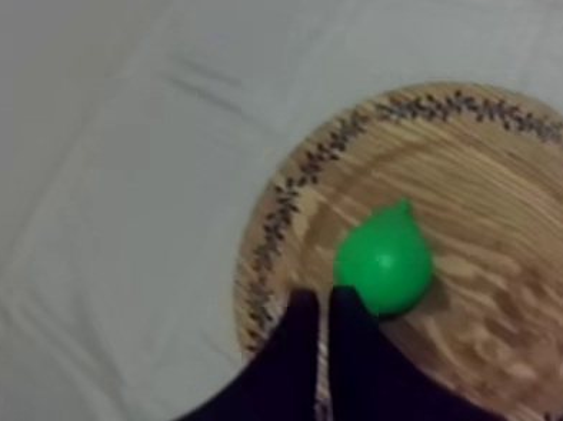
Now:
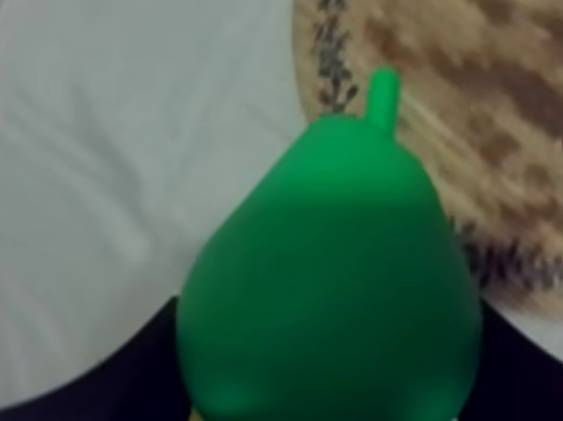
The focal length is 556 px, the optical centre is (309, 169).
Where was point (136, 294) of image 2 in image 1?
out of view
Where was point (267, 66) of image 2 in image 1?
[217, 306]
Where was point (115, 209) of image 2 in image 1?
[102, 393]
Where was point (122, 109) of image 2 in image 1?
[113, 322]
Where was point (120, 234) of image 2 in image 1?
[105, 412]
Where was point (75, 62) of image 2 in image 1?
[80, 280]
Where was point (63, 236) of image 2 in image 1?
[61, 407]
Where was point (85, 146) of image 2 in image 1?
[83, 344]
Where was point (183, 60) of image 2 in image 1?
[159, 294]
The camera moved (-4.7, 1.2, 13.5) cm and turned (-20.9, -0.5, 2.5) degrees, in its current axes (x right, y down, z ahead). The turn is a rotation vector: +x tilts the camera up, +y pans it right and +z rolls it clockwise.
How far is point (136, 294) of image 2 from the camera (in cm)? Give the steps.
In image 1: out of view, so can't triangulate
Estimated depth: about 36.1 cm
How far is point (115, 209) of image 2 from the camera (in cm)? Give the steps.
In image 1: (102, 393)
Lens distortion: too large to triangulate
Estimated depth: about 36.6 cm
